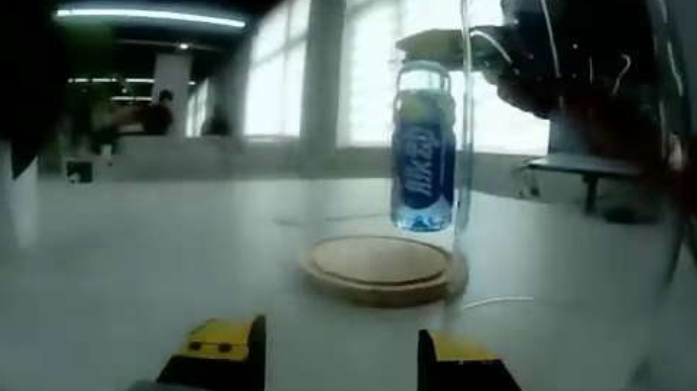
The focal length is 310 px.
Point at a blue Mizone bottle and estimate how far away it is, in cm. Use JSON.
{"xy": [423, 136], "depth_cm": 30.9}
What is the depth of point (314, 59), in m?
2.712
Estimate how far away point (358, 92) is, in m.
2.229
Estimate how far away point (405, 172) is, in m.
0.325
